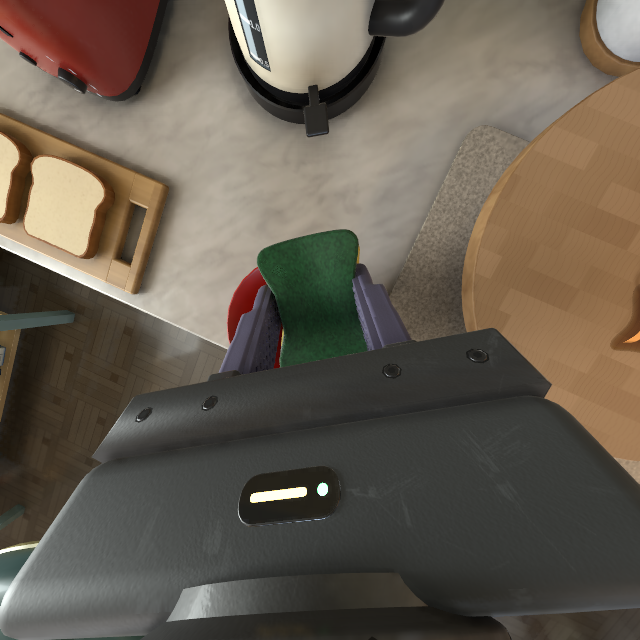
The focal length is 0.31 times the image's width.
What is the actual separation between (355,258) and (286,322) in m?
0.05

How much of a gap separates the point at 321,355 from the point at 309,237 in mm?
68

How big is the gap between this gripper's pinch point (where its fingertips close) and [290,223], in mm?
196

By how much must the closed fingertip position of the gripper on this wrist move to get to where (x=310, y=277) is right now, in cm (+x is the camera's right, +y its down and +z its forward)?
(-0.2, -0.3, -1.9)

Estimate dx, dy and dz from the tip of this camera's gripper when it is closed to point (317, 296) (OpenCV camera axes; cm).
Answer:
(0.2, 0.7, -1.7)

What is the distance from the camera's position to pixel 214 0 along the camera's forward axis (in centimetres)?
28.4

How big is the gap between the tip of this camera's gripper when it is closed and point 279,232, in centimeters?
19.6

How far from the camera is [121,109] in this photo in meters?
0.31

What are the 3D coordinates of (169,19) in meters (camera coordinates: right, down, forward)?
(-0.188, -0.376, 0.291)

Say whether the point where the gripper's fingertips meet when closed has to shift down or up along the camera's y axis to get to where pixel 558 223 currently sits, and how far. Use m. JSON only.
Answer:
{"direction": "up", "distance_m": 0.068}

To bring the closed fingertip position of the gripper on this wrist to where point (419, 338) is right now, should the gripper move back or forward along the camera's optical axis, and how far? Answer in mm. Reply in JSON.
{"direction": "forward", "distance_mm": 160}

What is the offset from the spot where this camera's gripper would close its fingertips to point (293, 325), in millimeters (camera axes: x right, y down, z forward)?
(-12, 24, -15)

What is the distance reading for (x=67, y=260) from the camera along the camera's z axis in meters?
0.33

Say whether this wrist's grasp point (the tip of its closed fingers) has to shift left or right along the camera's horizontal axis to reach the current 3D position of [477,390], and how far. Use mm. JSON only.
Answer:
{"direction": "right", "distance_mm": 38}

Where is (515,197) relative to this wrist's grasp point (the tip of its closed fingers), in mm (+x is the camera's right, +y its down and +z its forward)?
(183, -92, 63)

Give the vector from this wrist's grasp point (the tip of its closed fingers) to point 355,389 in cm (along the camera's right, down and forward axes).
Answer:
(1.3, 3.8, -9.4)

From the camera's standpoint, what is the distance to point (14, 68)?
0.32 m

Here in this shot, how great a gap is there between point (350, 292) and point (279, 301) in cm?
4.1

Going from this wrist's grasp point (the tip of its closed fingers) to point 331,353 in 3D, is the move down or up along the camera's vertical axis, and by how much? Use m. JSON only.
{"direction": "down", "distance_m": 0.041}

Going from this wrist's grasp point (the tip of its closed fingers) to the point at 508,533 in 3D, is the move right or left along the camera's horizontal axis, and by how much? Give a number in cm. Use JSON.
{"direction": "right", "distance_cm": 3.0}
